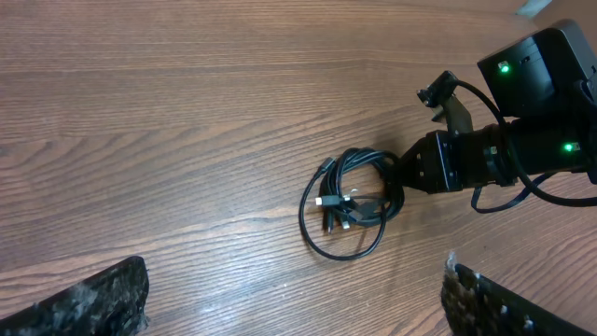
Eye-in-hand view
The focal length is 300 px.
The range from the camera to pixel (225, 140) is 0.37m.
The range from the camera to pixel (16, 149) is 0.29m.
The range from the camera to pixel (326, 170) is 0.40m.
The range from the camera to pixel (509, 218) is 0.47m.
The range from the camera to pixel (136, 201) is 0.31m.
